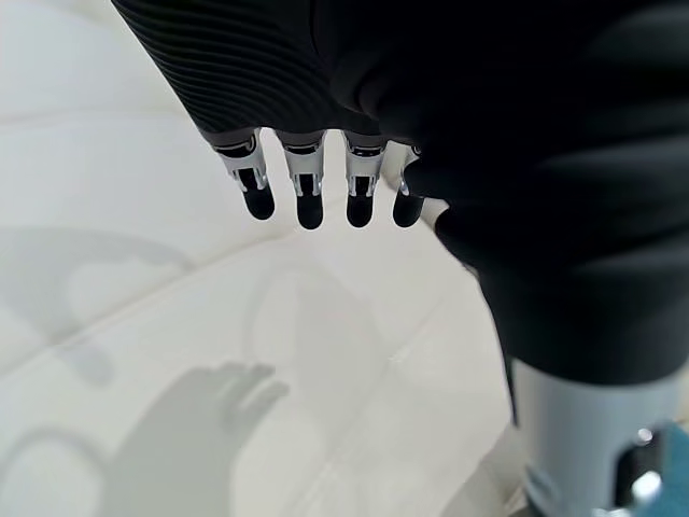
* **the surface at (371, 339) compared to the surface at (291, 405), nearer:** surface at (291, 405)
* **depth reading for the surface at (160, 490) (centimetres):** 22.8
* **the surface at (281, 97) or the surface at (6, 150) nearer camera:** surface at (281, 97)
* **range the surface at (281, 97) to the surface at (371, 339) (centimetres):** 32.4
